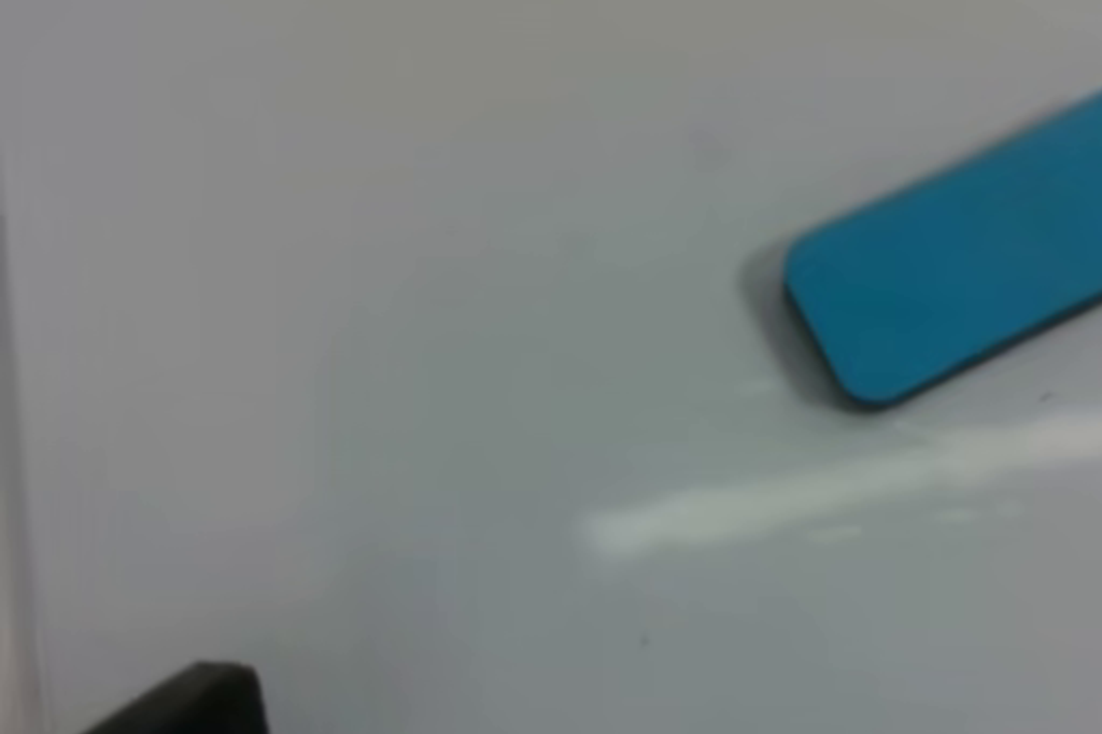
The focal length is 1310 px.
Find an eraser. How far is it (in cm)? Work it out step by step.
Position in the image: (1004, 242)
Edges: (960, 161), (1044, 329)
Apparent size = √((1044 − 960)² + (329 − 161)²) = 188 px
Real size ≈ 5.0 cm
Distance = focal length × real size ÷ apparent size = 1310 × 5.0 ÷ 188 = 34.8 cm
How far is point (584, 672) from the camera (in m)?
0.33
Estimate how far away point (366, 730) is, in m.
0.33
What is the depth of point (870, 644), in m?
0.33
